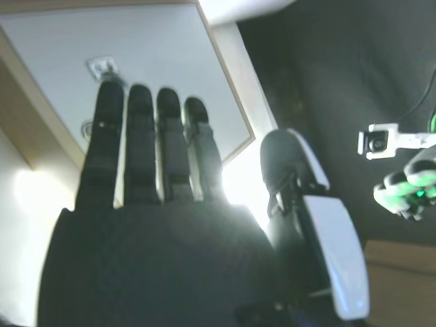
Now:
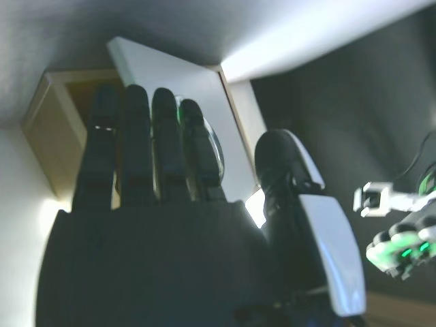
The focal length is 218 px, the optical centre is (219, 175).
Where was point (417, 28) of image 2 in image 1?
out of view
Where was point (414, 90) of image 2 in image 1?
[422, 14]
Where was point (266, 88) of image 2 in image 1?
[255, 31]
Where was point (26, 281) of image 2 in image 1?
[14, 257]
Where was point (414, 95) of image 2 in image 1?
[422, 20]
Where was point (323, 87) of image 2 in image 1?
[318, 21]
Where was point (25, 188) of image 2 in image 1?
out of view
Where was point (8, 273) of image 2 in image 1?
out of view
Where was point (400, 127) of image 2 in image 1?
[406, 60]
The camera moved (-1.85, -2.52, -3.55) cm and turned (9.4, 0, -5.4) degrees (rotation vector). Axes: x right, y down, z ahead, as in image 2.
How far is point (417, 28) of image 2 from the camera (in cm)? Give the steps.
In image 1: out of view, so can't triangulate
Depth by eye: about 54.5 cm
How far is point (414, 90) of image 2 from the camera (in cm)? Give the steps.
In image 1: (422, 14)
Lens distortion: too large to triangulate
Depth by eye: about 60.3 cm
